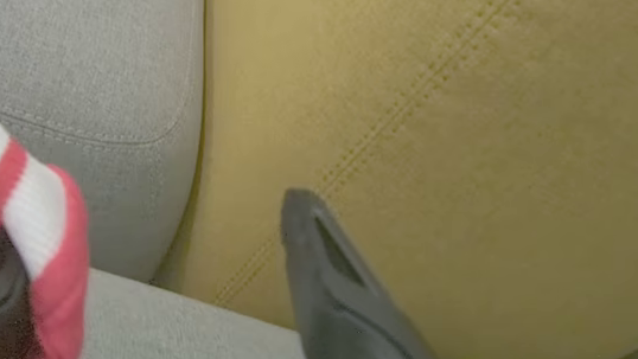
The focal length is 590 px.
Question: how far away is point (534, 63) from the camera in this shot
Measure in centimeters. Leave out the unit.
Answer: 29.2

Question: Determine the additional camera distance of point (595, 353) over point (302, 56). Measure in centimeters. Leave out the unit.
Answer: 9.0

Question: Measure how far point (595, 353) and point (251, 7) are from each other. Measure in centimeters. Leave out the unit.
Answer: 36.5

